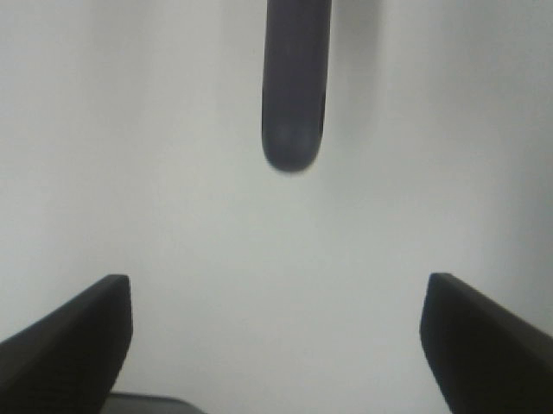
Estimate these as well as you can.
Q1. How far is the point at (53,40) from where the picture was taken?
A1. 318 millimeters.

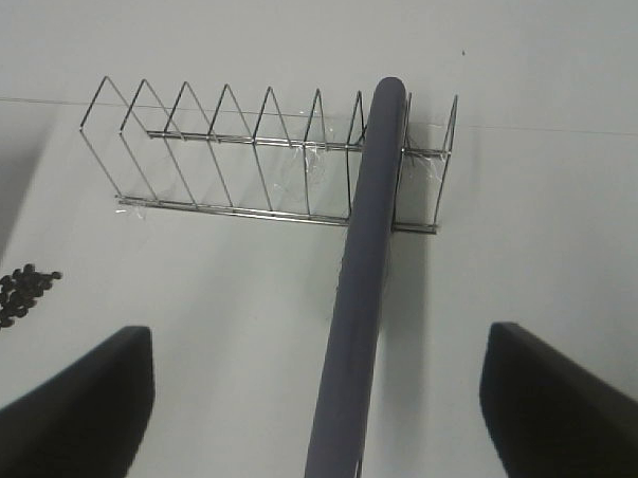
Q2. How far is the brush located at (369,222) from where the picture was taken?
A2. 364 millimeters.

